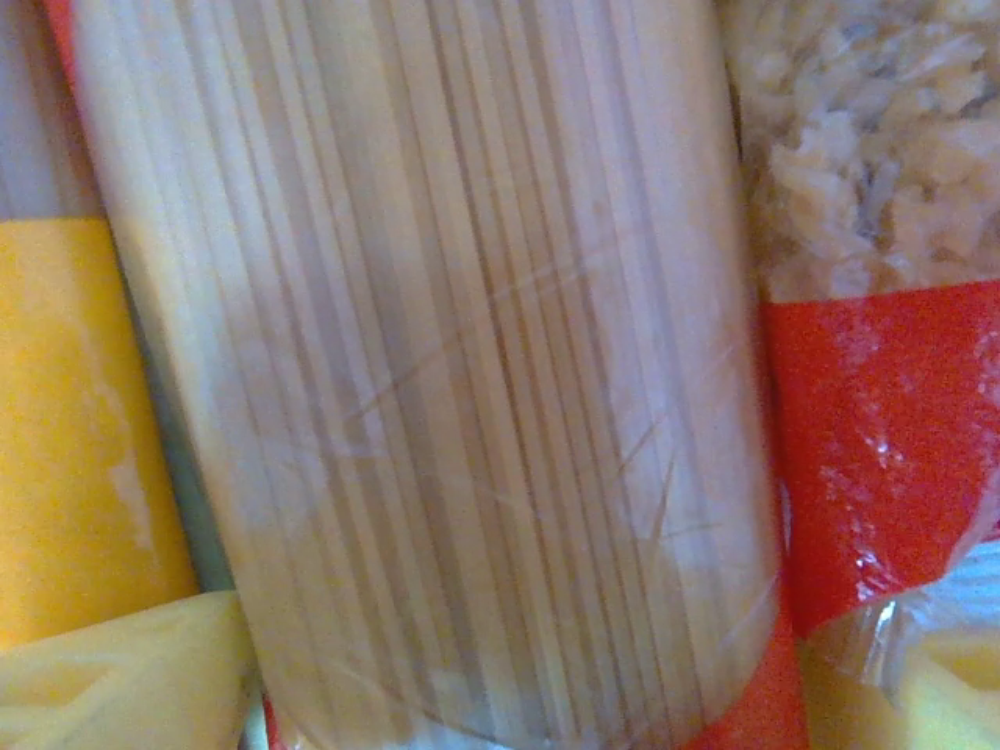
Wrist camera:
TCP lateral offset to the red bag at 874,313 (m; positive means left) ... -0.040
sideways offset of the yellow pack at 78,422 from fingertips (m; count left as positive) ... 0.056
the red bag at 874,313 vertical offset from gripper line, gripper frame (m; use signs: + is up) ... 0.050
